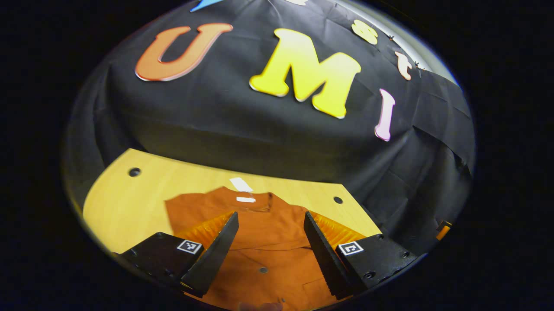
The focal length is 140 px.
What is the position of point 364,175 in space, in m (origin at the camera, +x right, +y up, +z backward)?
(0.548, -0.125, -0.728)

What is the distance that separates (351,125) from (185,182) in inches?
26.30

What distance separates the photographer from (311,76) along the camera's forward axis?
37.5 centimetres

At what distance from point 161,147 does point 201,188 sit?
0.834ft

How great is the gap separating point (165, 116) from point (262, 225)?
0.483 metres

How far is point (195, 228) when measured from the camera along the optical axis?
0.090m

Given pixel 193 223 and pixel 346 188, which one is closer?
pixel 193 223

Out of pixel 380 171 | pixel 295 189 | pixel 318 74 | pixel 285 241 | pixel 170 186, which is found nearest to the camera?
pixel 285 241

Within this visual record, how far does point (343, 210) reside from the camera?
0.518 meters

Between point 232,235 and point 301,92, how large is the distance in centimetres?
45.4

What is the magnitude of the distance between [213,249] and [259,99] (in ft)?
1.372

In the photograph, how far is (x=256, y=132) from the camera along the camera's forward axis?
0.437m

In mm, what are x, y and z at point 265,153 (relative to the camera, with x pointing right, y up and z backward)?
(-40, 19, -493)

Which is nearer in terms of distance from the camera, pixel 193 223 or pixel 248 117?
pixel 193 223

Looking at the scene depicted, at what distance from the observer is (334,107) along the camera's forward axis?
44.5 centimetres

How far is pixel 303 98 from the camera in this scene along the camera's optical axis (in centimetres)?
41.0

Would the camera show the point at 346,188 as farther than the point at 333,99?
Yes

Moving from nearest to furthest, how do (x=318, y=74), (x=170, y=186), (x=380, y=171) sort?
(x=170, y=186)
(x=318, y=74)
(x=380, y=171)

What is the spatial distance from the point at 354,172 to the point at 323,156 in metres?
0.289

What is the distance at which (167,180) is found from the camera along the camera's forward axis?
347 millimetres

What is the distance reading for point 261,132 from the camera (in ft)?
1.447

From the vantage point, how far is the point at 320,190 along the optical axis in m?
0.615

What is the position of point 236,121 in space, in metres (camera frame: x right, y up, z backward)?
(-0.124, 0.128, -0.404)
